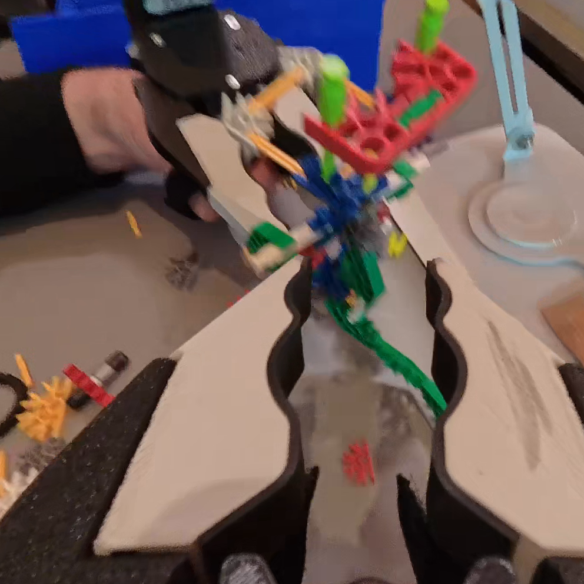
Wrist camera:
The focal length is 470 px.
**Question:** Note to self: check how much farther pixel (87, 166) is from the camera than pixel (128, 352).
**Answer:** Approx. 65 mm

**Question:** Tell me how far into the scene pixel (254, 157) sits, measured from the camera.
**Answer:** Approx. 308 mm

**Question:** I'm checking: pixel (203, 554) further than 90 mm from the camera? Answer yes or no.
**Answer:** No

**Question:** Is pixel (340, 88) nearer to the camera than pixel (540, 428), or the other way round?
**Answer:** Pixel (540, 428)

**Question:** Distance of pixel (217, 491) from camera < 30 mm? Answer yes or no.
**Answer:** No

